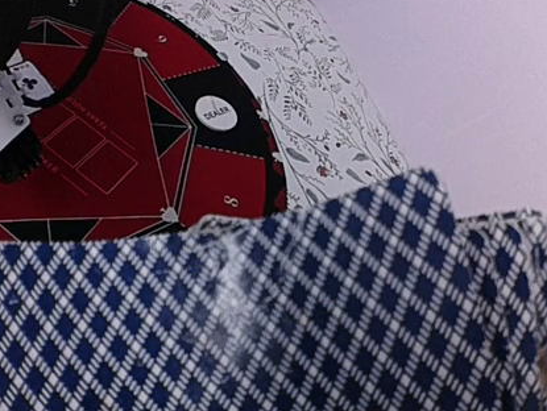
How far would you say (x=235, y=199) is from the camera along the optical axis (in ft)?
1.36

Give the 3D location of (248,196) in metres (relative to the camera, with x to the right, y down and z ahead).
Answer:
(-0.024, -0.008, 0.425)

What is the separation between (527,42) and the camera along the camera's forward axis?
462mm

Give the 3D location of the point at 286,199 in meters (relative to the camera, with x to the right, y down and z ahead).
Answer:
(0.013, -0.006, 0.449)

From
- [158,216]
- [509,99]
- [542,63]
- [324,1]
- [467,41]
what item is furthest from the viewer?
[324,1]

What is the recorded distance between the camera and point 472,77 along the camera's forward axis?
527mm

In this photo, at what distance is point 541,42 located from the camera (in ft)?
1.47

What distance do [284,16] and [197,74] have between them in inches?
10.41

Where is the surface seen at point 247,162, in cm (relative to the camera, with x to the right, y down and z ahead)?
(-2.6, -4.3, 44.8)

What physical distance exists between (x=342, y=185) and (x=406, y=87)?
0.21 meters

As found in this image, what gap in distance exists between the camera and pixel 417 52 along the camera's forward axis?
59.4 centimetres

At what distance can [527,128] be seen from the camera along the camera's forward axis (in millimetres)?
471

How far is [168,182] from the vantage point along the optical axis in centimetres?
38.5

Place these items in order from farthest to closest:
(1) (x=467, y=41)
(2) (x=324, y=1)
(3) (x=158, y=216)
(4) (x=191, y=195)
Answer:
(2) (x=324, y=1), (1) (x=467, y=41), (4) (x=191, y=195), (3) (x=158, y=216)

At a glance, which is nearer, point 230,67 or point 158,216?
point 158,216

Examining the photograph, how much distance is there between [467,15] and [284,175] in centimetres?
33.8

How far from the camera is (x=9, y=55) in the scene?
0.563ft

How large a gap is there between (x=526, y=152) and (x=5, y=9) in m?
0.52

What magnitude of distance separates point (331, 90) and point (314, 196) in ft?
0.69

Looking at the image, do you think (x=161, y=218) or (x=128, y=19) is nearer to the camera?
(x=161, y=218)

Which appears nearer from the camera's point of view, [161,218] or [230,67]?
[161,218]

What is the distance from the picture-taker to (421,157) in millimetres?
597

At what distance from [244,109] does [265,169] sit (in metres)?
0.08
